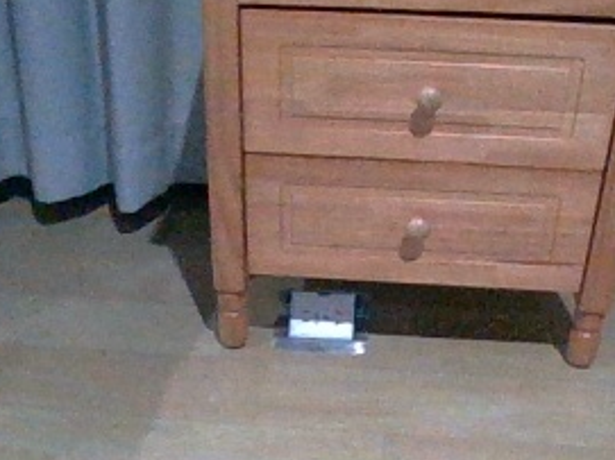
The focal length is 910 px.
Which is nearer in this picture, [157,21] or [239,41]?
[239,41]

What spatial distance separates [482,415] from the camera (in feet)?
3.224

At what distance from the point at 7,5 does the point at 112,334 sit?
456mm

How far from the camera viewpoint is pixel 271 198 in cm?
96.3

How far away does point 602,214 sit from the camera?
0.930 m

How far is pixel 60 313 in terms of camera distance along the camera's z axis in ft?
3.844

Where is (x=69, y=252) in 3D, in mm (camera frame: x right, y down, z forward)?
(-344, 35, 1324)

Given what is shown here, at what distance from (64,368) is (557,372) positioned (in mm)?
581

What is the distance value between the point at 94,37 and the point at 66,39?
35 millimetres

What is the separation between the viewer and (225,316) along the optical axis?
3.408 ft

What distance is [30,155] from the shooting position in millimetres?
1290

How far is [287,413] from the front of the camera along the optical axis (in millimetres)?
984

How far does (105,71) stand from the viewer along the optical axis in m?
1.233

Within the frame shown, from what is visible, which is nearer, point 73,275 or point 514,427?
point 514,427

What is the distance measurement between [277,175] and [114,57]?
369mm

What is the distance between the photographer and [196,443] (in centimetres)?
93.2

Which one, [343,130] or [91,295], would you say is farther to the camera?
[91,295]

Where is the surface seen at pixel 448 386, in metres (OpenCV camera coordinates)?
(0.163, 0.181, 1.031)

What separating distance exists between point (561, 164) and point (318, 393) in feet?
1.186

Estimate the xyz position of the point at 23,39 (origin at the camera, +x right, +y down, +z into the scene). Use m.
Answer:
(-0.361, -0.239, 1.202)

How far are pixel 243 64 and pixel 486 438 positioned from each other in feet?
1.506
